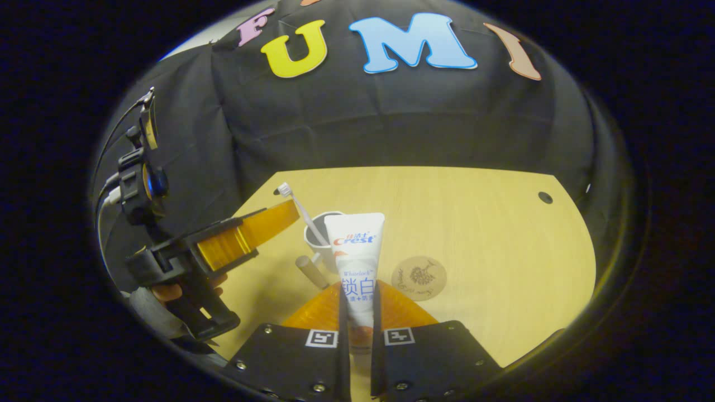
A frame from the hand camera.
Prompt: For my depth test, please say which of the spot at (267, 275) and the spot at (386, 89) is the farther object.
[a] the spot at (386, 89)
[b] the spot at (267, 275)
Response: [a] the spot at (386, 89)

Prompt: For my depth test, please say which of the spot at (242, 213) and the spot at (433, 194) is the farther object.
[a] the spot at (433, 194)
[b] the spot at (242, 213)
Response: [b] the spot at (242, 213)

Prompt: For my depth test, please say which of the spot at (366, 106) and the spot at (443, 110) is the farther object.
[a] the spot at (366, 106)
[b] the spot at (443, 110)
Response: [a] the spot at (366, 106)

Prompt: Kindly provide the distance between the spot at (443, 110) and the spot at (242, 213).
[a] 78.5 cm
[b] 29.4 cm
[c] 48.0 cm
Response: [a] 78.5 cm

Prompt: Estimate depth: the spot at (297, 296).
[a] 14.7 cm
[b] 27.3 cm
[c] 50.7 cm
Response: [b] 27.3 cm

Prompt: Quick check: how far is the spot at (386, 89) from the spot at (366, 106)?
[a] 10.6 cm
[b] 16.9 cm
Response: [a] 10.6 cm

